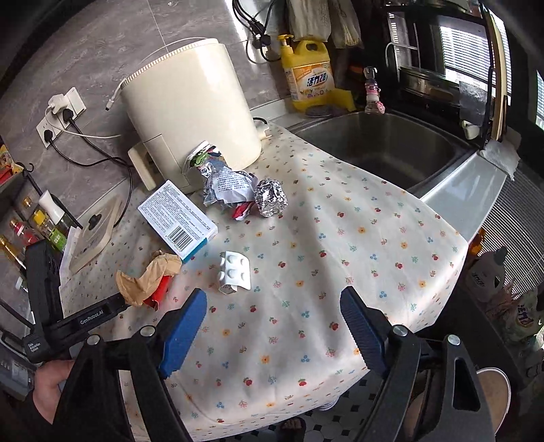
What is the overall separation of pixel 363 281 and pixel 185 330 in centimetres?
15.4

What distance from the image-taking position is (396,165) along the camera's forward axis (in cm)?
47.5

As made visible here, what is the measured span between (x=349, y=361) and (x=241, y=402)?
0.10 meters

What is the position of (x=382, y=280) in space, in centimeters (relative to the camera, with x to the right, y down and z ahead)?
(10.2, 4.4, 17.1)

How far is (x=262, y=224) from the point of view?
0.877 feet

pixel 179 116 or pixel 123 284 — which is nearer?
pixel 123 284

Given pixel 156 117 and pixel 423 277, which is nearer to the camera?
pixel 423 277

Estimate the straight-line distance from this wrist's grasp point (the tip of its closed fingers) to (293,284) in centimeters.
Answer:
7.5

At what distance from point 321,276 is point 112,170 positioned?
0.60 meters

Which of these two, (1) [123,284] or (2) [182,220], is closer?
(1) [123,284]

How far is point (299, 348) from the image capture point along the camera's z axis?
6.11 inches

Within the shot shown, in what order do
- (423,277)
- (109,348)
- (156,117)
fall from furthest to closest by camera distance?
(156,117)
(423,277)
(109,348)

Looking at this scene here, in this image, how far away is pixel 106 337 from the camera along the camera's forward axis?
0.669ft

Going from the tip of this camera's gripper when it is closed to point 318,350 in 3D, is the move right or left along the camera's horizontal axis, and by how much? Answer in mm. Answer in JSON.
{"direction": "right", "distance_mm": 37}

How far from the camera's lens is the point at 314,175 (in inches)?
11.08

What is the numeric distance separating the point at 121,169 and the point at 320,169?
0.53 metres

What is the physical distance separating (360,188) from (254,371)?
0.793 ft

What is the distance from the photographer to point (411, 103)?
14.43 inches

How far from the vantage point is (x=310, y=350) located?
15.2cm

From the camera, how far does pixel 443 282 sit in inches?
6.14

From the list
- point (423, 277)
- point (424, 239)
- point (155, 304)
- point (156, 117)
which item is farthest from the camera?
point (156, 117)

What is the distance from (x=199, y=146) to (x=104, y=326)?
32.1 centimetres

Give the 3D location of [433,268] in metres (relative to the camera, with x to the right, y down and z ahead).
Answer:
(0.162, 0.036, 0.161)

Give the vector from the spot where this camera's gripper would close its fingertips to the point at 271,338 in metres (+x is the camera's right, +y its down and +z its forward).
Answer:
(-0.001, 0.057, 0.039)

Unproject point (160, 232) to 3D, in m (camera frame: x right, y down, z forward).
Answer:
(-0.142, 0.000, 0.242)

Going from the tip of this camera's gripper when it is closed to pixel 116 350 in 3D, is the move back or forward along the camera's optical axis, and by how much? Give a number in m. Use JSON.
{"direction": "back", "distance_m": 0.071}

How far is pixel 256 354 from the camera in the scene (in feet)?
0.53
